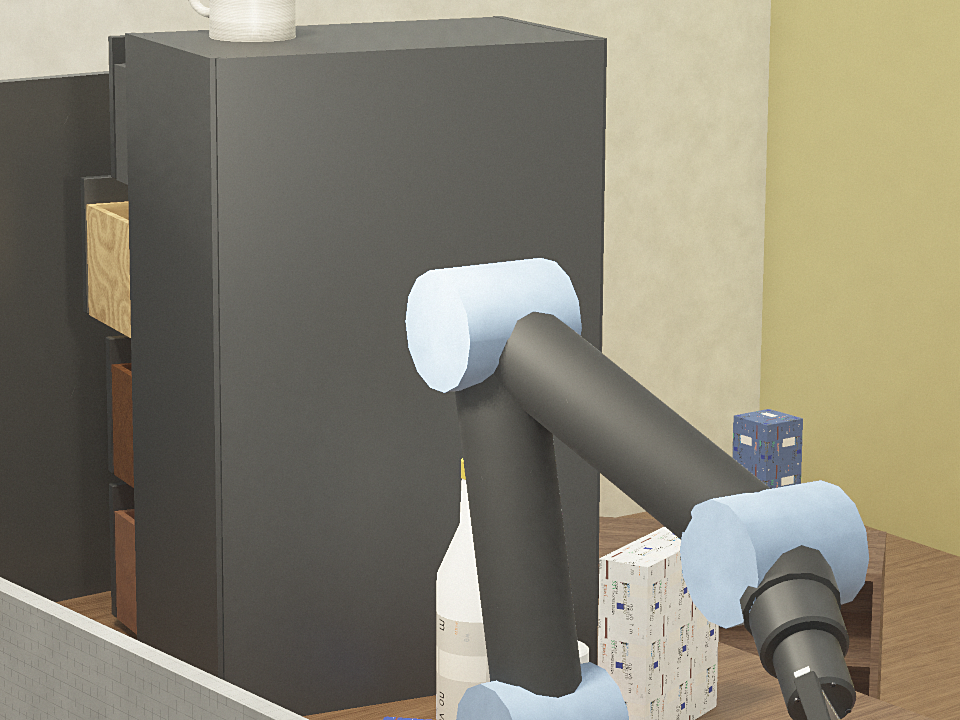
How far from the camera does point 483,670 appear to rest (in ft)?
9.263

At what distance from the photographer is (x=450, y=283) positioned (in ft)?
8.396

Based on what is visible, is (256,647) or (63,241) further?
(63,241)

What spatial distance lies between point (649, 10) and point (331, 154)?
4.089m

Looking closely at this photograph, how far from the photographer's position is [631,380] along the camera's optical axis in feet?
8.345

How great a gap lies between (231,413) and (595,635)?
506 millimetres

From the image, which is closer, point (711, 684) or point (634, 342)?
point (711, 684)

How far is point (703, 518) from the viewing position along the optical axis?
245.6 cm

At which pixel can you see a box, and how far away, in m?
(655, 632), 2.887 m

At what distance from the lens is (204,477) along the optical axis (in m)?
2.927

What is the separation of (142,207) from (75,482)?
1.665ft

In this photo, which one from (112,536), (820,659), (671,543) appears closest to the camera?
(820,659)

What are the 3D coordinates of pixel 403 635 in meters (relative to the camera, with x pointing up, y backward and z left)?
(-0.285, -3.027, 0.079)

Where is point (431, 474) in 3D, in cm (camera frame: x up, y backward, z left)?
(-11.7, -300.4, 5.0)

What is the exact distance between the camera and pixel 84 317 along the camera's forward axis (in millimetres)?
3376

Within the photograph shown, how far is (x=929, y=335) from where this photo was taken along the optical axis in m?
6.794

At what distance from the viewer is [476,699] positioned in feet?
8.533

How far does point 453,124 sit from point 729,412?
4.394m
